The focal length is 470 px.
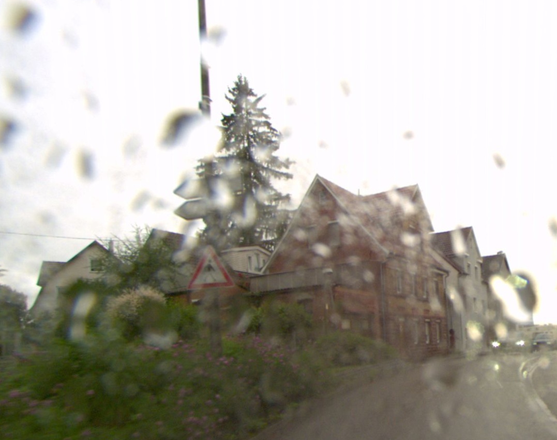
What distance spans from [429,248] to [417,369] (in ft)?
67.6

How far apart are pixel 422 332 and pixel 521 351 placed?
6039 mm

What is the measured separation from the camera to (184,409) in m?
5.26

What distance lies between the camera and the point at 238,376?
692 cm

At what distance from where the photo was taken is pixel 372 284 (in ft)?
82.8

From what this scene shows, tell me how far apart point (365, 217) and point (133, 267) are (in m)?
12.9

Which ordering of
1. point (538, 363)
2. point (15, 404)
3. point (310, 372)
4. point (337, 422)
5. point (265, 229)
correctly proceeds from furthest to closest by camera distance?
1. point (265, 229)
2. point (538, 363)
3. point (310, 372)
4. point (337, 422)
5. point (15, 404)

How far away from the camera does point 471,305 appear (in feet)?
117

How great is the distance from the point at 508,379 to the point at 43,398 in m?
11.4

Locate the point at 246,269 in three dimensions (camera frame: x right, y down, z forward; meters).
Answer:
(-1.82, 3.40, 33.71)

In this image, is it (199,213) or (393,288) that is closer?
(199,213)

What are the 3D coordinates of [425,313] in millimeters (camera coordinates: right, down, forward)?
(9227, 5600, 28014)

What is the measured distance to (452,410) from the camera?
796 cm

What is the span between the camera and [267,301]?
899 inches

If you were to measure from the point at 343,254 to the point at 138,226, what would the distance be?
11.4m

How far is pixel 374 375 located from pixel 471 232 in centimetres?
2861

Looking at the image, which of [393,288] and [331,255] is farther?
[331,255]

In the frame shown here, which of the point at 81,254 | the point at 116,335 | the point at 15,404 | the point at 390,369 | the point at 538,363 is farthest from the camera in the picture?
the point at 81,254

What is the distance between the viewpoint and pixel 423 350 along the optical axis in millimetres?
26726

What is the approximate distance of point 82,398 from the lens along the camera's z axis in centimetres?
529

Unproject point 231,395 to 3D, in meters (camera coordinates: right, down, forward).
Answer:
(-0.60, 2.29, 6.25)

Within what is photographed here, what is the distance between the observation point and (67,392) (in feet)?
17.9

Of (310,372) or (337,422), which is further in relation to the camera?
(310,372)
